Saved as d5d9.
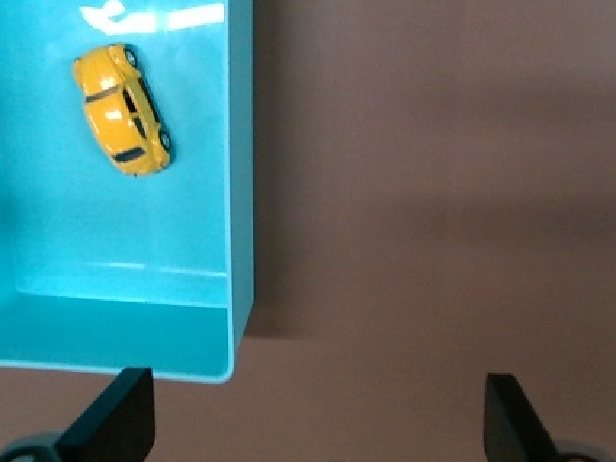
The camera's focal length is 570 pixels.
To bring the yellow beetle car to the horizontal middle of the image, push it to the right.
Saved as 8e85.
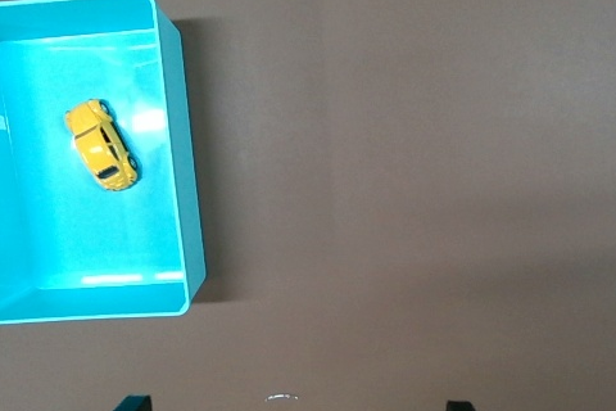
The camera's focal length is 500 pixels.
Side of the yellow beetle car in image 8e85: left.
